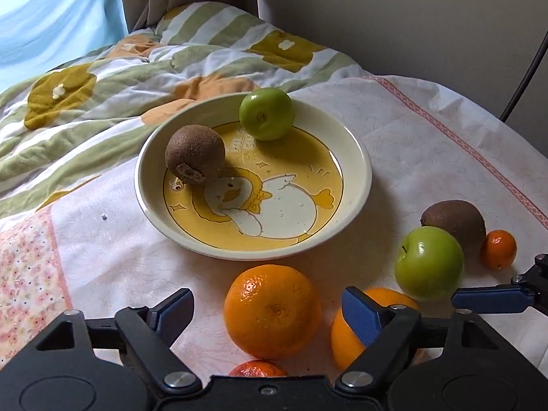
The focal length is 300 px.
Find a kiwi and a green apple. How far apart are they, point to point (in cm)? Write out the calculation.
Kiwi: at (195, 155), depth ~ 23.4 cm
Green apple: at (266, 113), depth ~ 26.7 cm
Difference in the image plane ~ 7.4 cm
Depth difference = 26.7 - 23.4 = 3.3 cm
Total distance = sqrt(difference in the image plane**2 + depth difference**2) = sqrt(7.4**2 + 3.3**2) = 8.1 cm
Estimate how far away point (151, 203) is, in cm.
22.1
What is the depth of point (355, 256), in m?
0.23
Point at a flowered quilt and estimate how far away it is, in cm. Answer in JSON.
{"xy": [72, 106], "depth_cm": 63.5}
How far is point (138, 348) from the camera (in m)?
0.07
